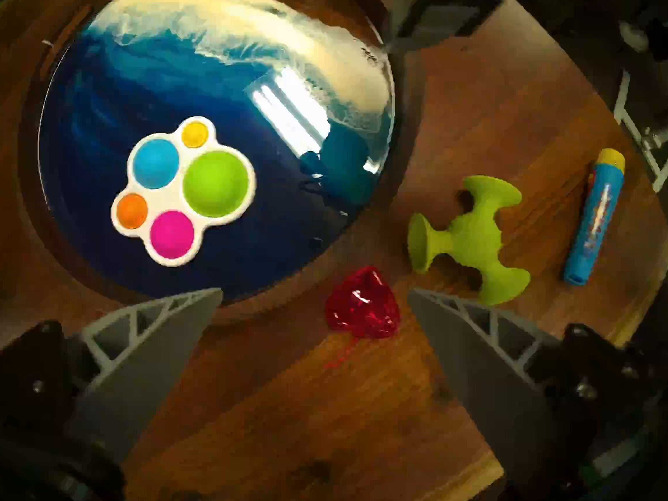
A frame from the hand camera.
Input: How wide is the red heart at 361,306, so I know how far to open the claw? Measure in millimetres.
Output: 60
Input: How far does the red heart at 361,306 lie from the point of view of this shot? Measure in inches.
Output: 9.3
